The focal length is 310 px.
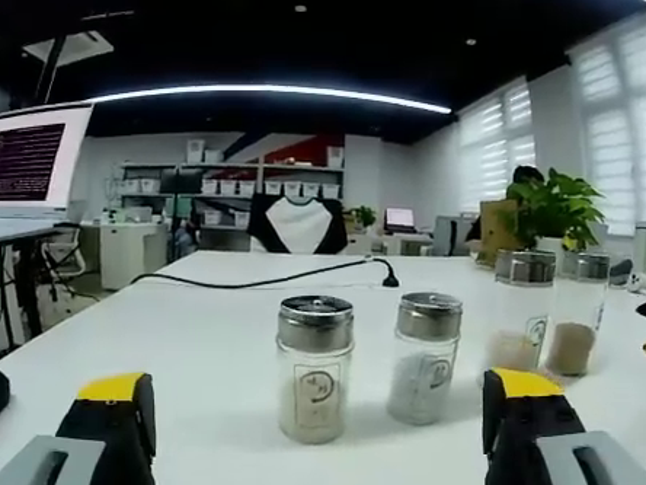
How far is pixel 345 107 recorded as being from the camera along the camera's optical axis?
15.740 feet

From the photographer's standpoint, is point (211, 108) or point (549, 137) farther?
point (211, 108)

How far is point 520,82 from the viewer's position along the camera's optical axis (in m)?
2.582

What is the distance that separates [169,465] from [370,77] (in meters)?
4.216

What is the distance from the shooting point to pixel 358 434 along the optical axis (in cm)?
17.1

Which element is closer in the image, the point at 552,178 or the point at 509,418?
the point at 509,418

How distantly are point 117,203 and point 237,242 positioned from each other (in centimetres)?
246.8

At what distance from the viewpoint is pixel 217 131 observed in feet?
16.578

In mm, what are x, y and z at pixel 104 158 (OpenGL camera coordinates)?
(-4152, 1596, -4561)

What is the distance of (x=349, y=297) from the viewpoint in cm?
53.8

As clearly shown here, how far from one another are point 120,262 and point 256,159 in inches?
120.56

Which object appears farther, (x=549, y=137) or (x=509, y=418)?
(x=549, y=137)

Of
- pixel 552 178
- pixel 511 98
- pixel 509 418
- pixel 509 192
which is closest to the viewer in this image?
pixel 509 418

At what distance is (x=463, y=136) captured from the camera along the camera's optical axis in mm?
3923

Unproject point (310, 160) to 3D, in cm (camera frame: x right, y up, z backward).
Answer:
(-21.6, 142.6, -523.5)

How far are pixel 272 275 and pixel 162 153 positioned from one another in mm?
5252

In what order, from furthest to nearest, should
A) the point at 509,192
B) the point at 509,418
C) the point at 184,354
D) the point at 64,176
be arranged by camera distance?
the point at 509,192, the point at 64,176, the point at 184,354, the point at 509,418

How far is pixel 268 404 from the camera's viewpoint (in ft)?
0.665

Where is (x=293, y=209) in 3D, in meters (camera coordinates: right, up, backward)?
(-0.139, 0.157, -1.424)

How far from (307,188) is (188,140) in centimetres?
236.0

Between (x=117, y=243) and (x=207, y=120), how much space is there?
3158mm

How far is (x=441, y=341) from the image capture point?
0.175 meters

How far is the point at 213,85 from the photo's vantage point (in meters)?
3.522
